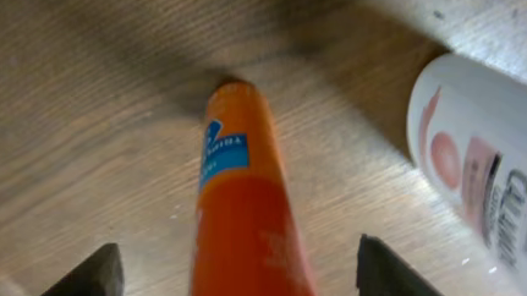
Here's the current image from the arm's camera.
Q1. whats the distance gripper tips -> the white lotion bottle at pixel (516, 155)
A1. about 8.7 cm

